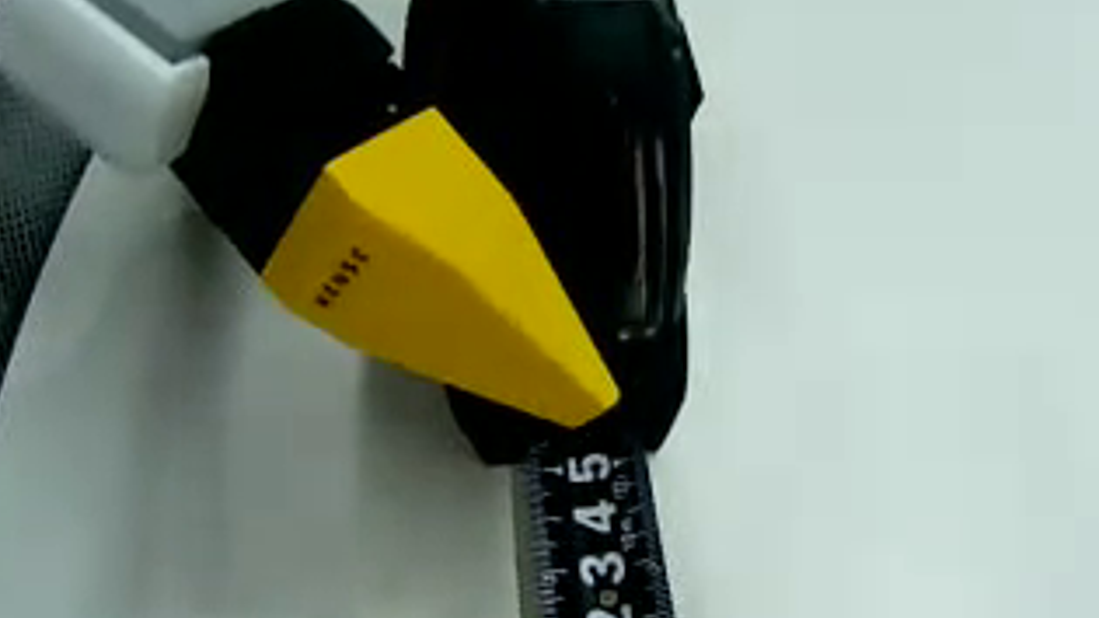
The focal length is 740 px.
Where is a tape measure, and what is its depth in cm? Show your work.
Location: (591, 553)
Opposite edges: (532, 602), (663, 579)
Size in the image = sqrt((663 - 532)^2 + (602 - 579)^2) = 133 px
True size: about 2.2 cm
Depth = focal length * true size / size in the image = 740 * 2.2 / 133 = 12.2 cm
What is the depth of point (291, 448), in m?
0.152
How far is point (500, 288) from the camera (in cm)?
9.5
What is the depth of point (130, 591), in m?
0.132
